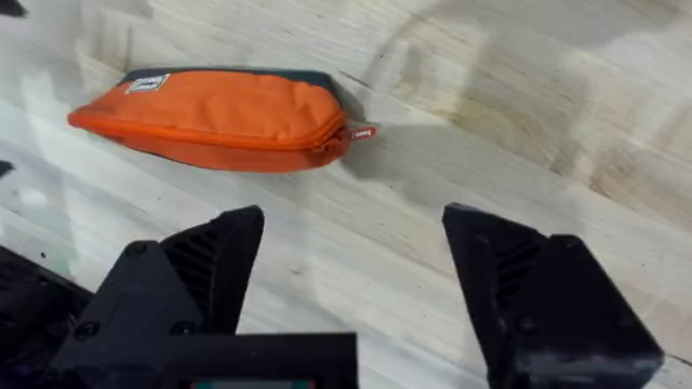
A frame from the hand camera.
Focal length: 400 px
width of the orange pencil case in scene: 83 millimeters
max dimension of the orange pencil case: 218 millimeters
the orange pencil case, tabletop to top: 96 millimeters
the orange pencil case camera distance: 285 millimeters
